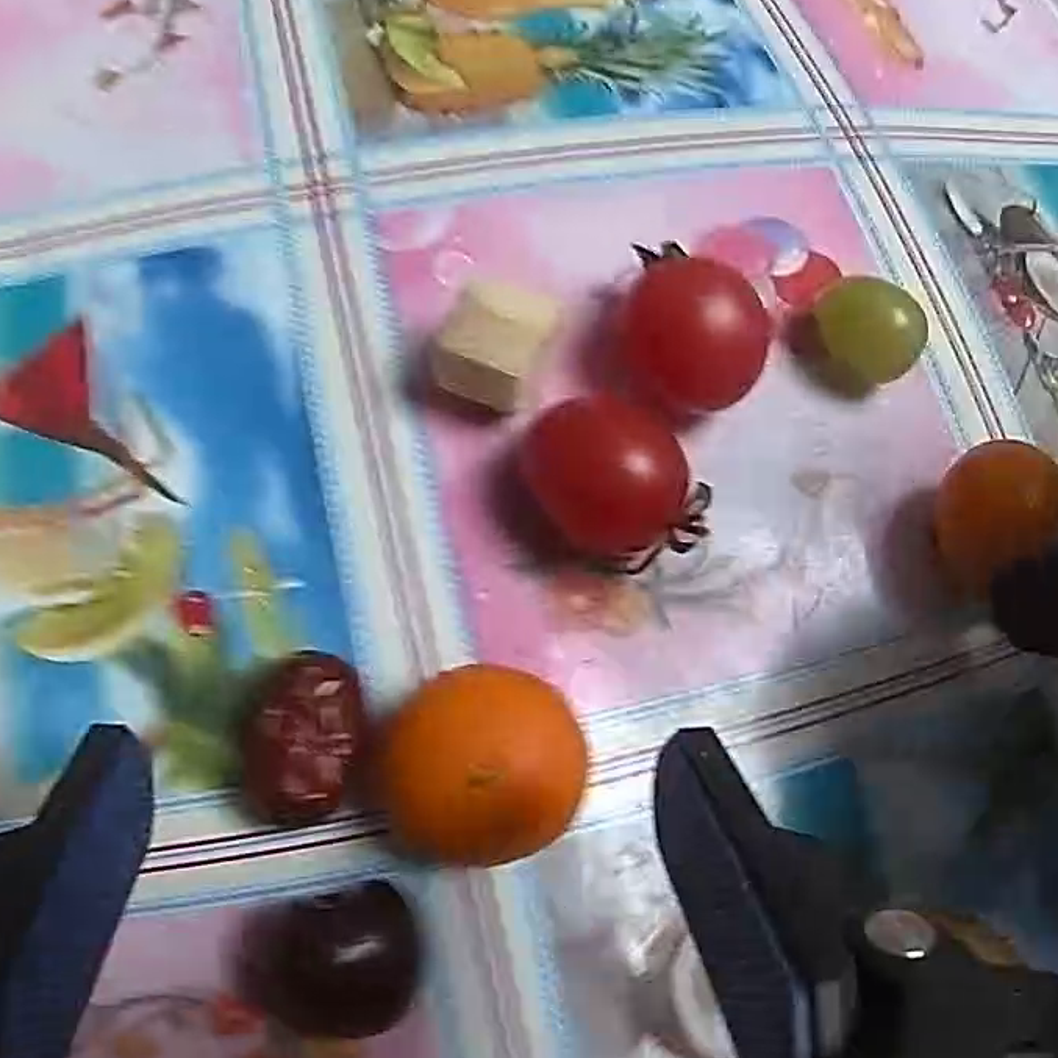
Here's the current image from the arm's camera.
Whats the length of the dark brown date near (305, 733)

3.0 cm

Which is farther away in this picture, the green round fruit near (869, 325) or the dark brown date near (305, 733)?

the green round fruit

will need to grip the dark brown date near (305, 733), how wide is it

2.0 cm

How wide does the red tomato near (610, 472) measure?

2.7 cm

